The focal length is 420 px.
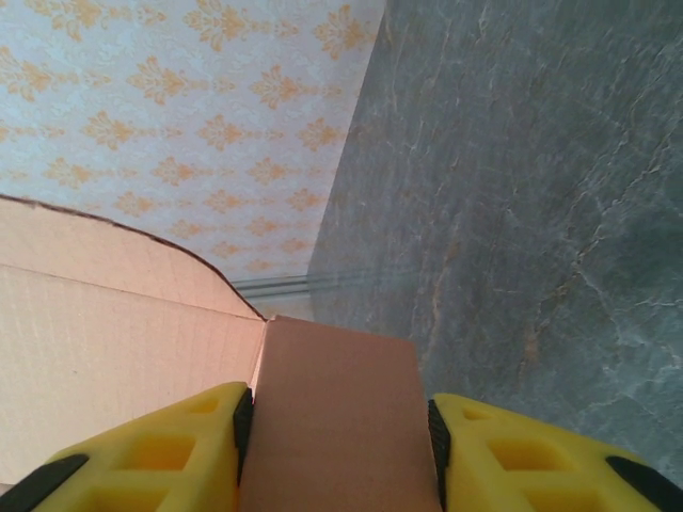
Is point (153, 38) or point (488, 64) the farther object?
point (153, 38)

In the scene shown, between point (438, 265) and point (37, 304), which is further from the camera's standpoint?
point (438, 265)

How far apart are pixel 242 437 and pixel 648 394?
192 mm

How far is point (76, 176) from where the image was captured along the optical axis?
524 millimetres

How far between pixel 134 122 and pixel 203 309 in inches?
17.68

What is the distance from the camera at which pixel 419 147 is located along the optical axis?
363mm

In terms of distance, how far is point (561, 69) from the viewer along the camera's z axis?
21.3 centimetres

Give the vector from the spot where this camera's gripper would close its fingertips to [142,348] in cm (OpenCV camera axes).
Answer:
(-5.7, -0.9, 2.2)

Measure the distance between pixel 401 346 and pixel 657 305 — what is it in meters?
0.137

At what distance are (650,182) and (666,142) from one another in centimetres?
1.7

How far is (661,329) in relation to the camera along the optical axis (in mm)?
176

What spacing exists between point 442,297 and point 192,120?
0.353 meters

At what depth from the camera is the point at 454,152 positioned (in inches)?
12.31

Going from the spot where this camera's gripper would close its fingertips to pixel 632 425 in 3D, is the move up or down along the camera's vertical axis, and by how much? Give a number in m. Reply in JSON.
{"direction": "down", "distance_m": 0.045}

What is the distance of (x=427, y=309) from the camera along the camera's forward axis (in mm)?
373

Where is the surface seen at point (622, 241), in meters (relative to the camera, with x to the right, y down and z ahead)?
(0.127, -0.005, 0.189)

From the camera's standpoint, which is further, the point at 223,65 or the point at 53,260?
the point at 223,65

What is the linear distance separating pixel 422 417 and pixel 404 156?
32.9cm

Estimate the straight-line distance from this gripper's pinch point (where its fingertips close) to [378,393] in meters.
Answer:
0.008

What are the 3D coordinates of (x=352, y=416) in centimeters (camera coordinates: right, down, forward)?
(0.1, 3.5, 8.8)

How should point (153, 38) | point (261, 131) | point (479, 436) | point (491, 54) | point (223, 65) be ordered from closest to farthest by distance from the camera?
point (479, 436) < point (491, 54) < point (153, 38) < point (223, 65) < point (261, 131)

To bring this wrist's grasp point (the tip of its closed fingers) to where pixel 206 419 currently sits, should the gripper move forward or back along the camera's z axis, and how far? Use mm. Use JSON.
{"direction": "back", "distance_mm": 19}

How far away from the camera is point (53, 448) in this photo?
13.8cm

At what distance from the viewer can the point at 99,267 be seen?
0.097 meters

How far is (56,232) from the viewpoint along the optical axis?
0.295ft

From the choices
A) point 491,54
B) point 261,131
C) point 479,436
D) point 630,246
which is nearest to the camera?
point 479,436

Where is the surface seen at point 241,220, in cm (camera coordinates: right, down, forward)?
(-17.0, -5.3, 68.3)
